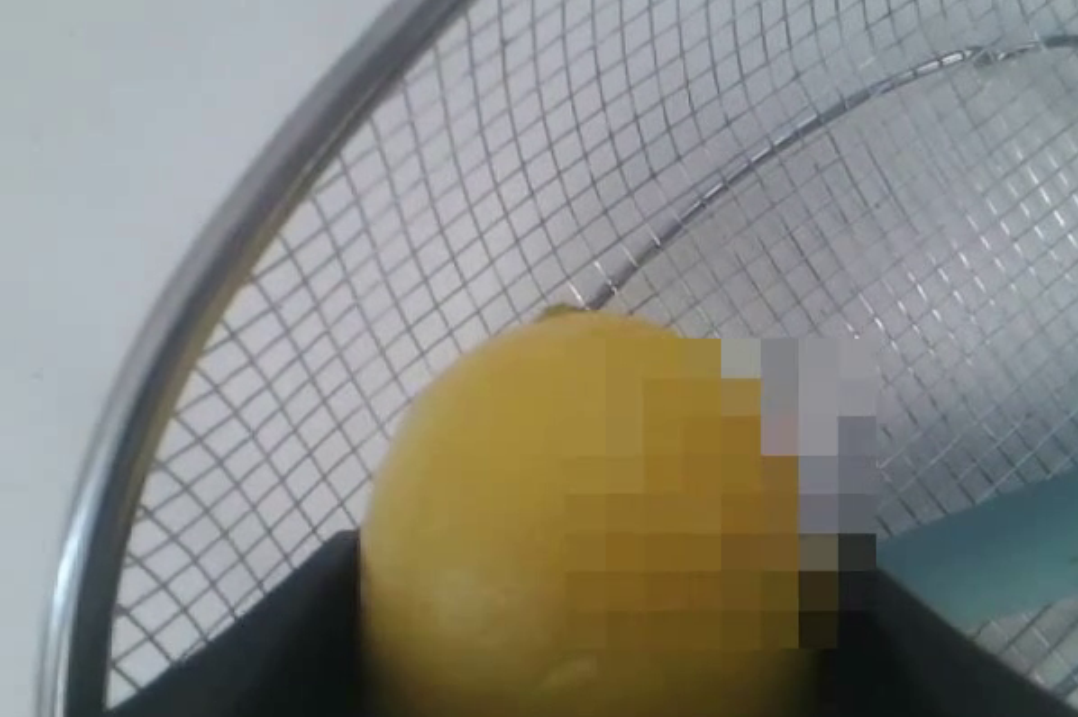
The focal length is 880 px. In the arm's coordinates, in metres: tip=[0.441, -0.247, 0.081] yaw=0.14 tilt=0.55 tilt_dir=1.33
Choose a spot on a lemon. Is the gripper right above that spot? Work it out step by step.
Lemon: pixel (559, 561)
Going straight down, the gripper lands at: (585, 593)
Error right in the picture ≈ -0.010 m
Error up in the picture ≈ 0.006 m
Picture right, in the arm's axes = (cos(yaw), sin(yaw)) = (cos(0.14), sin(0.14)) = (0.990, 0.140)
Picture up, in the arm's axes = (-sin(yaw), cos(yaw)) = (-0.140, 0.990)
Move = error right × picture right + error up × picture up = -0.010 × (0.990, 0.140) + 0.006 × (-0.140, 0.990) = (-0.011, 0.005) m
Target = tip + move = (0.441, -0.247) + (-0.011, 0.005) = (0.430, -0.242) m
Distance to move = √((-0.011)² + 0.005²) = 0.012 m
Lined up (within 0.02 m)? 0.012 < 0.02, so yes
